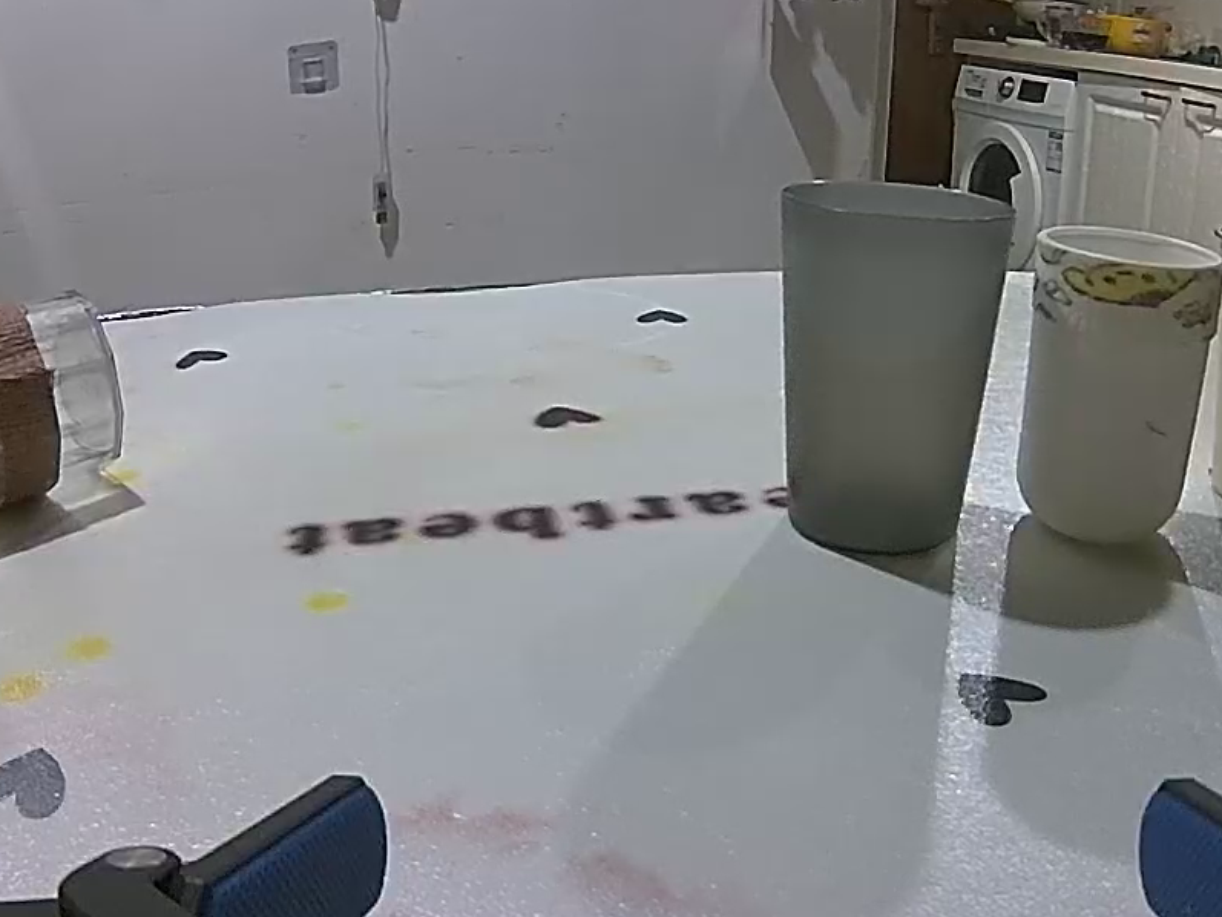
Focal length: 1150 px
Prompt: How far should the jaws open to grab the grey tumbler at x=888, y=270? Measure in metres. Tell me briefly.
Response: The grey tumbler at x=888, y=270 is roughly 0.064 metres across.

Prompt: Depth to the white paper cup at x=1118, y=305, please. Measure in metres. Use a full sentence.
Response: The distance from the camera to the white paper cup at x=1118, y=305 is 0.342 metres.

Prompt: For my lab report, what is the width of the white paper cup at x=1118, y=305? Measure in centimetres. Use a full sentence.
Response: The physical width of the white paper cup at x=1118, y=305 comes out to 5.8 centimetres.

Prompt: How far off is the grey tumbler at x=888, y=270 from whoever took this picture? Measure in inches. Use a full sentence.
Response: Relative to the camera, the grey tumbler at x=888, y=270 sits at a depth of 13.1 inches.

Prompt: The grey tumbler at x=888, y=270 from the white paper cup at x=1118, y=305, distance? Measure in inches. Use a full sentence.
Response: The actual distance between the grey tumbler at x=888, y=270 and the white paper cup at x=1118, y=305 is close to 2.9 inches.

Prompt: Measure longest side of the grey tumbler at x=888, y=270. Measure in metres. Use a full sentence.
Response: The overall length of the grey tumbler at x=888, y=270 works out to 0.123 metres.

